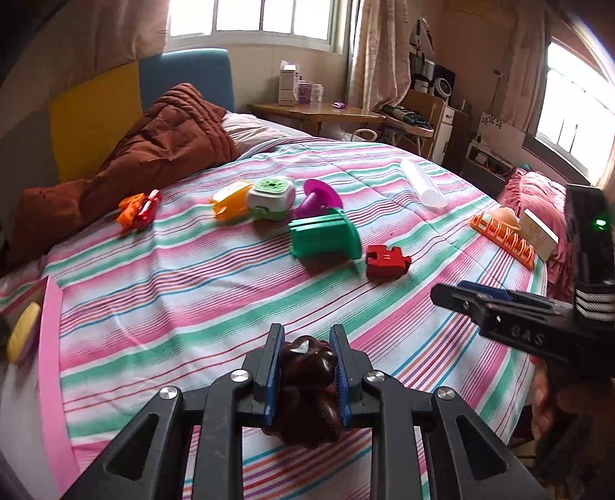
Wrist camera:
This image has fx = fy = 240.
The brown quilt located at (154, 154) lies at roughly 31 centimetres from the camera.
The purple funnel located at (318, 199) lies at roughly 26 centimetres from the camera.
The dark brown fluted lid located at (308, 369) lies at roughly 9 centimetres from the camera.
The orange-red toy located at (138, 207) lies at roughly 25 centimetres from the camera.
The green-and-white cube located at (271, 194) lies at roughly 25 centimetres from the camera.
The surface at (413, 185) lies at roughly 37 centimetres from the camera.
